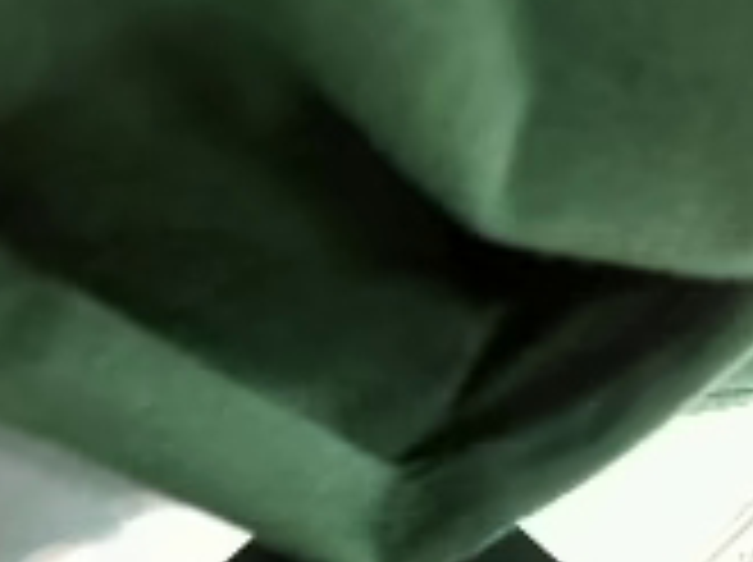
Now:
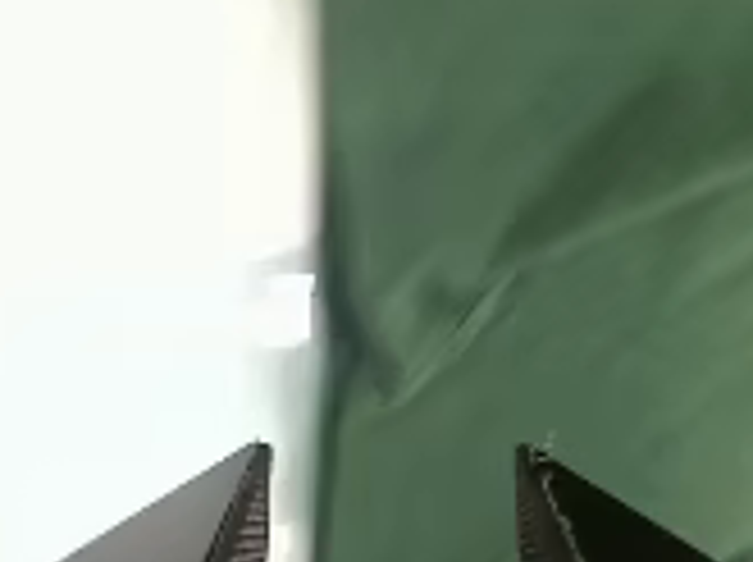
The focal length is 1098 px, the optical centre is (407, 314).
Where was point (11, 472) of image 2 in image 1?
out of view
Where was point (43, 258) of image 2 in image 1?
out of view
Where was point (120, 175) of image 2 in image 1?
out of view
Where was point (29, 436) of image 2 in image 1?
out of view
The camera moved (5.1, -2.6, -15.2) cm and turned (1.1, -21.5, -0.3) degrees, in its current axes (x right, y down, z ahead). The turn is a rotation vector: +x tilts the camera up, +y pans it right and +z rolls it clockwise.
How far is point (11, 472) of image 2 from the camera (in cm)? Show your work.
Same point in image 1: out of view, so can't triangulate
Depth ≈ 23.5 cm
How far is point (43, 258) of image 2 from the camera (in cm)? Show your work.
Same point in image 1: out of view, so can't triangulate
Depth ≈ 21.0 cm
